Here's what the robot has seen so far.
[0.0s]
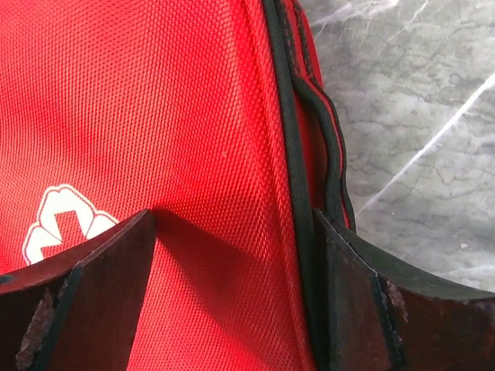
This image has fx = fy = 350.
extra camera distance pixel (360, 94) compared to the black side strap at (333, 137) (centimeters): 4.2
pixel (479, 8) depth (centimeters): 15.5
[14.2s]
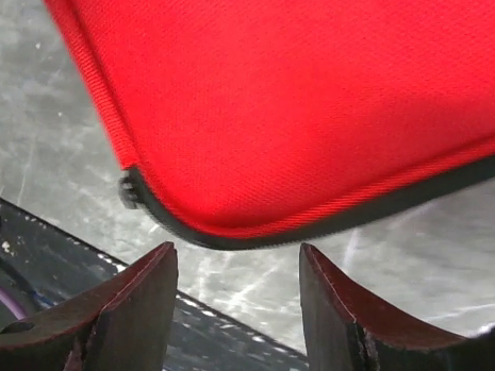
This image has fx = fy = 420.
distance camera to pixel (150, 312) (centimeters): 11.0
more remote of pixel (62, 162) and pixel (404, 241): pixel (62, 162)
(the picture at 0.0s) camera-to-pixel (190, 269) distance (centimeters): 14.4
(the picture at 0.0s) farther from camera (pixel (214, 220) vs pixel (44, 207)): pixel (44, 207)
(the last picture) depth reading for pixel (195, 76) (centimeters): 14.9
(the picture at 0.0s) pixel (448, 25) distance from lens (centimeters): 16.1
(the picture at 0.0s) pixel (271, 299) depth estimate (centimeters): 12.7
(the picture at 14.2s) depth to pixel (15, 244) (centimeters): 31.8
